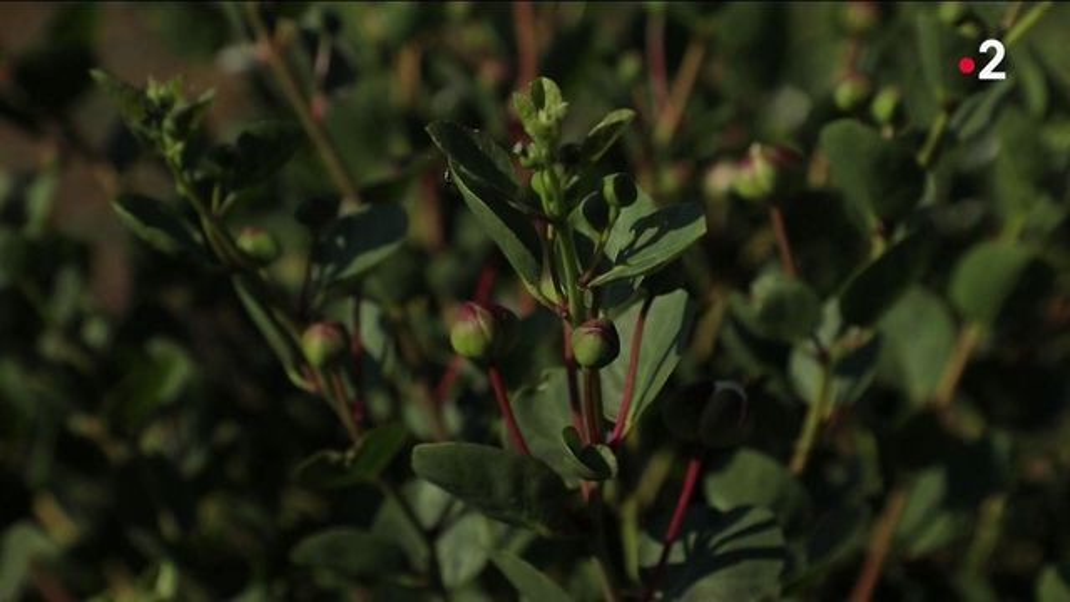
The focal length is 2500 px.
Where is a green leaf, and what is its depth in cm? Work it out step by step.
Pixel: (490, 194)
Edge pixels: (448, 122), (537, 283)
Size in the image = sqrt((537 - 448)^2 + (283 - 122)^2) = 184 px
Actual size: about 3.2 cm
Depth = focal length * actual size / size in the image = 2500 * 3.2 / 184 = 43.5 cm
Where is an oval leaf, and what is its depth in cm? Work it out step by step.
Pixel: (497, 484)
Edge pixels: (413, 450), (565, 509)
Size in the image = sqrt((565 - 413)^2 + (509 - 450)^2) = 163 px
Actual size: about 3.0 cm
Depth = focal length * actual size / size in the image = 2500 * 3.0 / 163 = 46.0 cm
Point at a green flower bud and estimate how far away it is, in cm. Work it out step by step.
Pixel: (709, 415)
Edge pixels: (662, 413), (749, 415)
Size in the image = sqrt((749 - 662)^2 + (415 - 413)^2) = 87 px
Actual size: about 1.7 cm
Depth = focal length * actual size / size in the image = 2500 * 1.7 / 87 = 48.9 cm
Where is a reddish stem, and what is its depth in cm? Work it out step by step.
Pixel: (631, 375)
Edge pixels: (616, 445), (647, 296)
Size in the image = sqrt((647 - 616)^2 + (445 - 296)^2) = 152 px
Actual size: about 2.8 cm
Depth = focal length * actual size / size in the image = 2500 * 2.8 / 152 = 46.1 cm
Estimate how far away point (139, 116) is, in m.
0.488
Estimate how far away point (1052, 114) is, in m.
0.656
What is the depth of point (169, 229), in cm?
50.2
